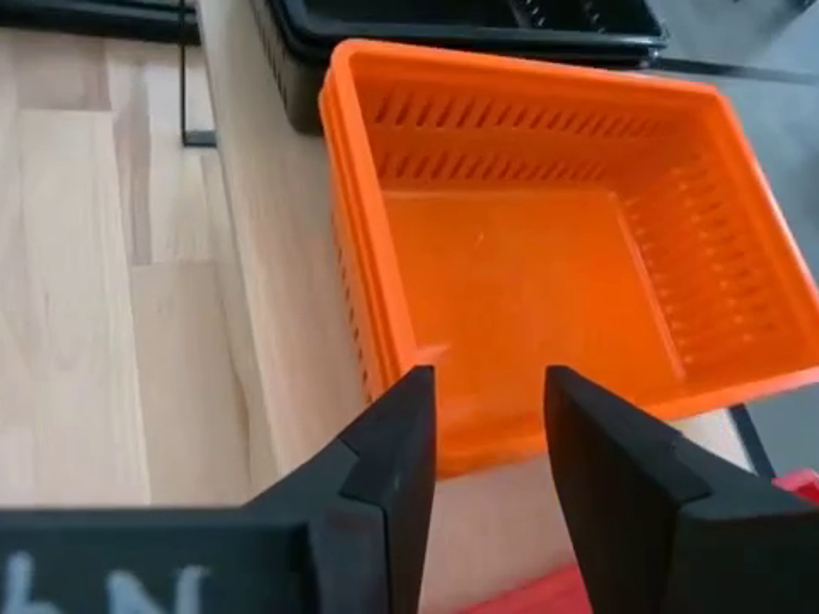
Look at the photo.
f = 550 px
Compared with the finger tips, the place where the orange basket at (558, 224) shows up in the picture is higher.
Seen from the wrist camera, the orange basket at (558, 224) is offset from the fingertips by 41 mm to the right.
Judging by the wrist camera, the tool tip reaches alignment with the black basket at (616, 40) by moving up.
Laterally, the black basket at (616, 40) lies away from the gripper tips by 62 mm to the right.
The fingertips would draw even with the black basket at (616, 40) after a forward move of 156 mm.
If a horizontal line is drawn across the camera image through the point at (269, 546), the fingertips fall above it.
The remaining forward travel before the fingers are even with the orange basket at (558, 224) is 145 mm.
